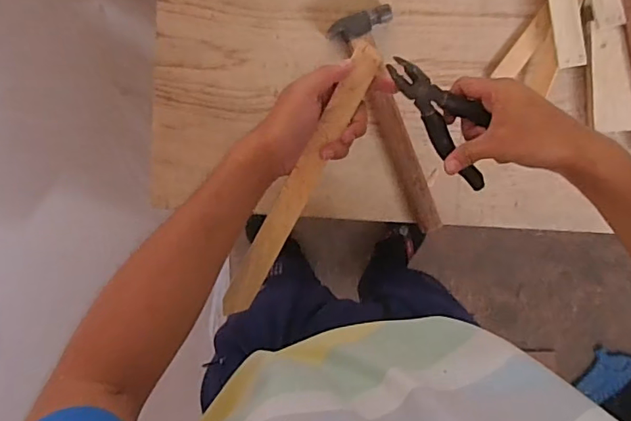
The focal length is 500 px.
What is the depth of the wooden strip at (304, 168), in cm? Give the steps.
Endpoints: (373, 47), (230, 315)
True size ≈ 28.8 cm
Size in pixels = √((373 - 230)² + (315 - 47)²) = 304 px
Distance = focal length × true size / size in pixels = 500 × 28.8 / 304 = 47.4 cm
